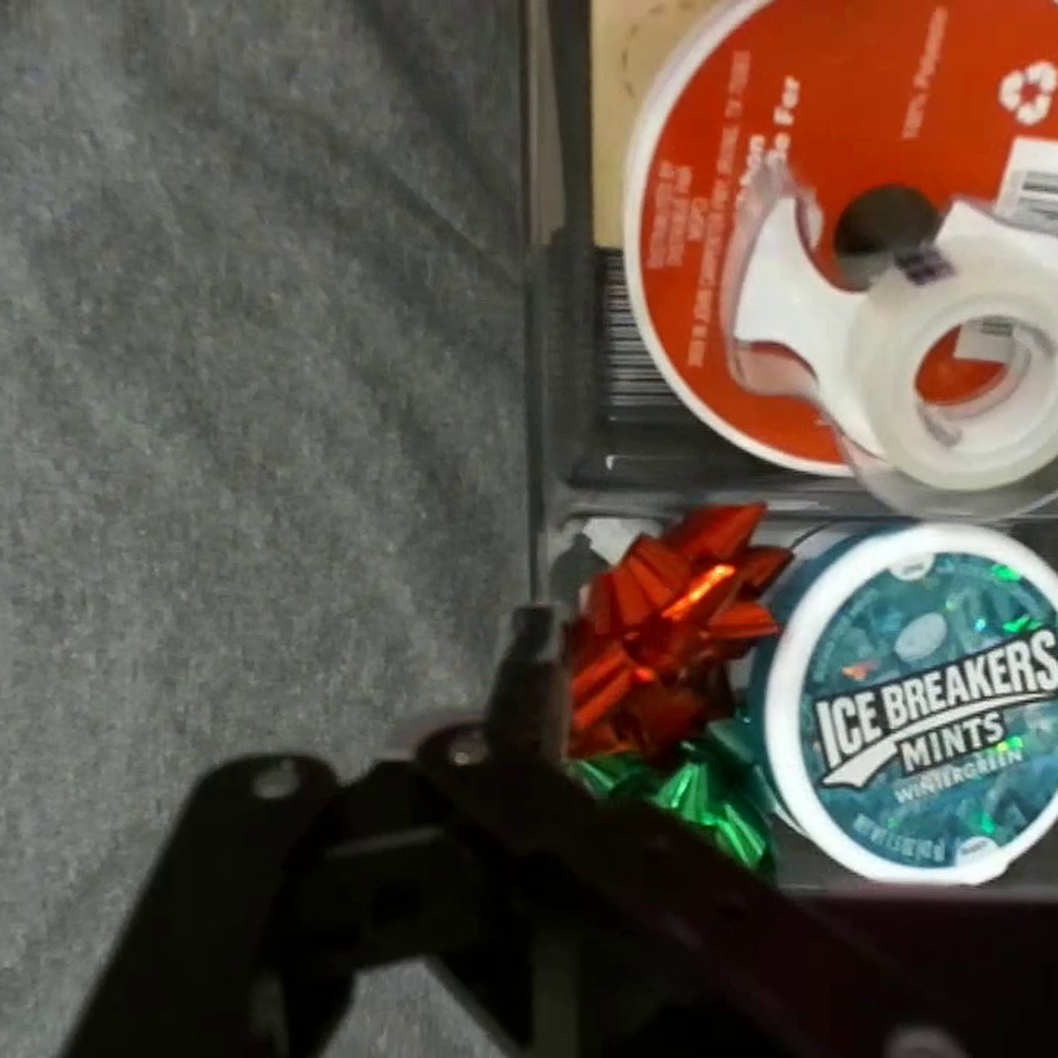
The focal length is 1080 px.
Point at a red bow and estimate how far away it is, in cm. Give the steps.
Pixel: (666, 632)
Opposite edges: (589, 759), (747, 504)
Span in the image = √((747 - 589)² + (759 - 504)²) = 300 px
True span ≈ 6.5 cm
Depth = focal length × true span / span in the image = 1080 × 6.5 / 300 = 23.4 cm
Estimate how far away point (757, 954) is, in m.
0.08
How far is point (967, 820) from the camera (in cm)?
24.6
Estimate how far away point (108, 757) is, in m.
0.29
